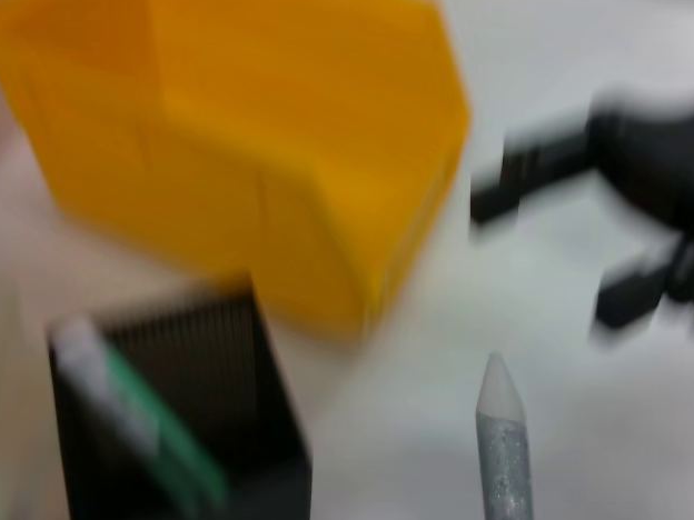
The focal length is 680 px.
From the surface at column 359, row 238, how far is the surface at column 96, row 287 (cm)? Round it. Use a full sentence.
The actual distance between the surface at column 359, row 238 and the surface at column 96, row 287 is close to 15 centimeters.
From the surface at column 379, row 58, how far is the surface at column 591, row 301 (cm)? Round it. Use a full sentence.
The actual distance between the surface at column 379, row 58 and the surface at column 591, row 301 is close to 18 centimeters.
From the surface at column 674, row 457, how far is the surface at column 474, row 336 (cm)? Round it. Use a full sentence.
The actual distance between the surface at column 674, row 457 and the surface at column 474, row 336 is close to 11 centimeters.
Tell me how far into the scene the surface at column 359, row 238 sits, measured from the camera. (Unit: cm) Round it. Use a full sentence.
The estimated depth of the surface at column 359, row 238 from the camera is 40 centimeters.
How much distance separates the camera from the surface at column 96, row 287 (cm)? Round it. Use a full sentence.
Along the camera's viewing axis, the surface at column 96, row 287 is 37 centimeters out.
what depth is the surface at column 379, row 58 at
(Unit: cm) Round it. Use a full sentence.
The z-distance from the camera to the surface at column 379, row 58 is 38 centimeters.
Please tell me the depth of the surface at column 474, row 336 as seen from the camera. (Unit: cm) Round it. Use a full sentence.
Along the camera's viewing axis, the surface at column 474, row 336 is 36 centimeters out.
